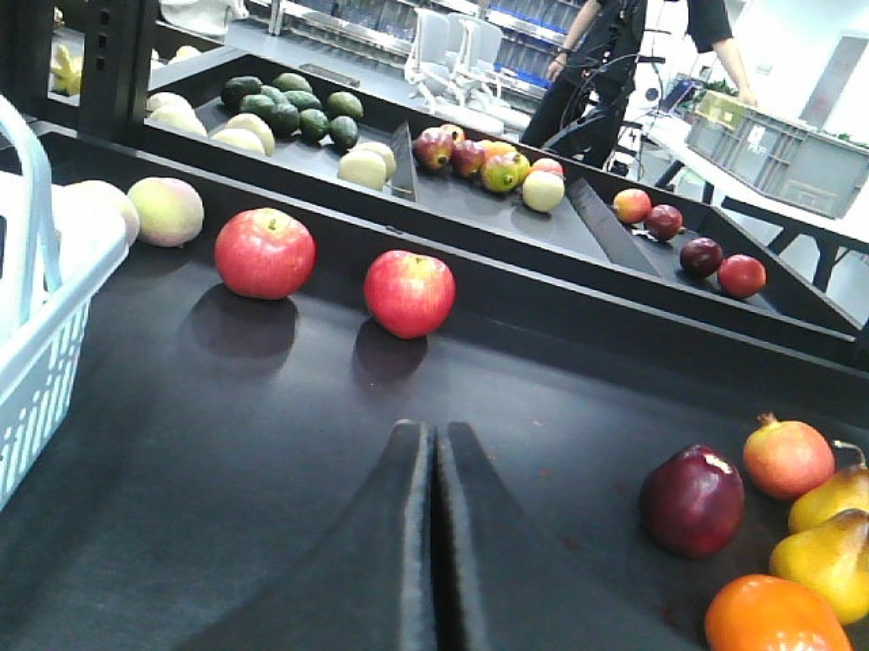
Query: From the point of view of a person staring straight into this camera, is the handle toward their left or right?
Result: right
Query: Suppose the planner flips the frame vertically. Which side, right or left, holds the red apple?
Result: left
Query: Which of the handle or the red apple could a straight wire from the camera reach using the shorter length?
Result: the handle
